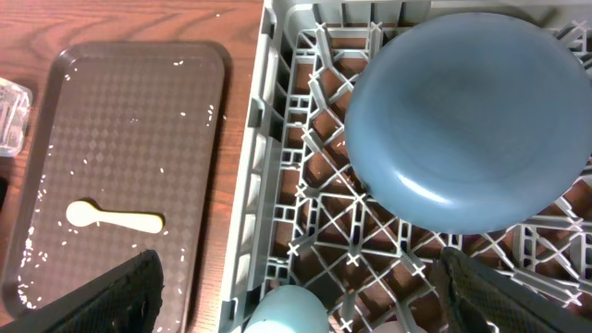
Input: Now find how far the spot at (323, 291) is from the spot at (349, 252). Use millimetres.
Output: Best guess: 55 mm.
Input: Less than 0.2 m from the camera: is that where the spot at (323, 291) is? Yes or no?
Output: no
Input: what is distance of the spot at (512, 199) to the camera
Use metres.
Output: Looks like 0.221 m.
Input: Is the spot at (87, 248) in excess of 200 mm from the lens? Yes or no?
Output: yes
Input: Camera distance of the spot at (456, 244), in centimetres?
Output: The spot at (456, 244) sits about 30.7 cm away.
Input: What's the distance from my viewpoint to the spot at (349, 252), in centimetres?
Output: 32.1 cm.
